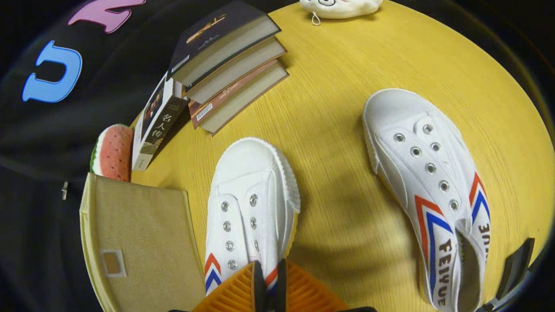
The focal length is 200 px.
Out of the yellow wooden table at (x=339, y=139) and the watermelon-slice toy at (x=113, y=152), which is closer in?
yellow wooden table
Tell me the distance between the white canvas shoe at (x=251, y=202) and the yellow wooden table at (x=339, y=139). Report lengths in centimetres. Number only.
12.9
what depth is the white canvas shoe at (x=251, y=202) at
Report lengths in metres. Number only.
0.152
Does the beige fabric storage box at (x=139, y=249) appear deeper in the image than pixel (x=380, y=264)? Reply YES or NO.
YES.
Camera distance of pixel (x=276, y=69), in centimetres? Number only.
27.9
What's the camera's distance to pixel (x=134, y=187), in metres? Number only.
0.227
